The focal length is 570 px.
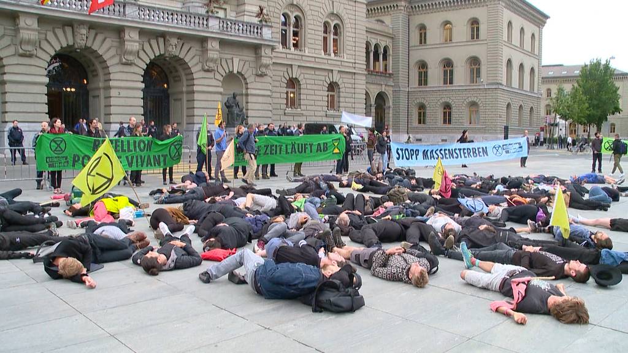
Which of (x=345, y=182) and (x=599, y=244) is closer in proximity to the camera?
(x=599, y=244)

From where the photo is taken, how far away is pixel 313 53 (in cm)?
4378

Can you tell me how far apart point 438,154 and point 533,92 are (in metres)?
55.7

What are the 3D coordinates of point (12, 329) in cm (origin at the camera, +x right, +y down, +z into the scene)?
(-292, 148, 553)

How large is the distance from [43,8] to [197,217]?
20.9 meters

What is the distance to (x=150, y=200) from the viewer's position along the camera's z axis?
14.8 m

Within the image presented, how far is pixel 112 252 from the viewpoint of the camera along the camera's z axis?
325 inches

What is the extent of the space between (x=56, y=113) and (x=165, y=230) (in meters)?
25.5

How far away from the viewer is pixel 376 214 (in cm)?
1177

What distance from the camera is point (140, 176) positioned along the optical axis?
17.9 metres

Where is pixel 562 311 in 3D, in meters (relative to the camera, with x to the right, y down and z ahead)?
(2.53, 1.38, 5.80)

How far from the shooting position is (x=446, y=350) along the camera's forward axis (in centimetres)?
512

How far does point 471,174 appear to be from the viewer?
22969mm

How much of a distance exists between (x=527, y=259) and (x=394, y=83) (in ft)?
188

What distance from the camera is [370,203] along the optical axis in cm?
1249

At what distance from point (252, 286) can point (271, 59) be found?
32.8 m

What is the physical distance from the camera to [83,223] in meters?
10.3

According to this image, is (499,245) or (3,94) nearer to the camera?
(499,245)

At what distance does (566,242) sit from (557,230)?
4.57 ft

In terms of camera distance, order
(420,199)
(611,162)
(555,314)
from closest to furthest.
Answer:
(555,314), (420,199), (611,162)

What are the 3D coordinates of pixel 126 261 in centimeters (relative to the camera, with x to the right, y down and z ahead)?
(-276, 125, 838)

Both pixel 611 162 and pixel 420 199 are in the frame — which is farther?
pixel 611 162

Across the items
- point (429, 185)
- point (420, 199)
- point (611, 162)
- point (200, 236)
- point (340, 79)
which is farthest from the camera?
point (340, 79)
